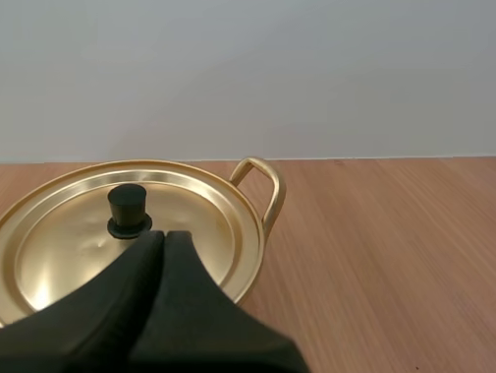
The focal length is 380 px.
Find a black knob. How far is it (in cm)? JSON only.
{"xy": [130, 219], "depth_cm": 21.8}
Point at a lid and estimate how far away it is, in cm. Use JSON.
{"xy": [74, 224], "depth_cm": 23.8}
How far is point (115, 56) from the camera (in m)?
0.383
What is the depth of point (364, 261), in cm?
31.4
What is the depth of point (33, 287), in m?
0.195
